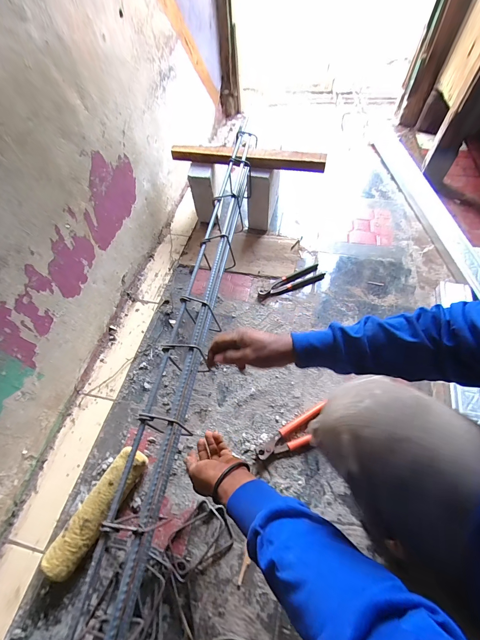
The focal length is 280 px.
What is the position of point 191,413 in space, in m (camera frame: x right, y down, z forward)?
(-0.118, 0.227, 0.682)

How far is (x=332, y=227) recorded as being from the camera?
1.12m

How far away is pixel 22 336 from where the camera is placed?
1.787ft

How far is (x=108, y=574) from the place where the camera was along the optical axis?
20.86 inches

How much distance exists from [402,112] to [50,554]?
2164 mm

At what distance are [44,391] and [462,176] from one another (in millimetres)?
1646

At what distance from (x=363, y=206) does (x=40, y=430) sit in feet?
4.13

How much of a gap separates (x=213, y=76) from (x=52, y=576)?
1891mm

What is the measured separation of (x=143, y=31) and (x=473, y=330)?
1.10 m

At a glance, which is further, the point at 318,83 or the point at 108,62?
the point at 318,83

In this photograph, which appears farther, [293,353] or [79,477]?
[79,477]

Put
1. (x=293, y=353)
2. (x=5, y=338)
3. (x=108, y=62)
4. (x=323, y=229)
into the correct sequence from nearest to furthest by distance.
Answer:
(x=293, y=353)
(x=5, y=338)
(x=108, y=62)
(x=323, y=229)

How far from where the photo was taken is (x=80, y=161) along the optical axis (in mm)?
621

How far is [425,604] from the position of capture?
0.23 metres

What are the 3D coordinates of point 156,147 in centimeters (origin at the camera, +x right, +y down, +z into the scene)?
(-28.1, -58.2, 94.2)

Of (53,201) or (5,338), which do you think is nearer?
(5,338)

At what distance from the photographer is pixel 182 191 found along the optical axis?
1.19 m

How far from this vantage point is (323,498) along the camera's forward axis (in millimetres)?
577

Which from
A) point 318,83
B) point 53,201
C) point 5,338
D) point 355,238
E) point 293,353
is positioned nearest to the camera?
point 293,353

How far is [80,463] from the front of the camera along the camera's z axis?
2.081 ft

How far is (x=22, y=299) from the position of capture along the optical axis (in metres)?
0.53

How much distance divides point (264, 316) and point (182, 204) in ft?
2.17

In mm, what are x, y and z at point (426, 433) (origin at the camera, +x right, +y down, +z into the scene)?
(188, 115, 282)
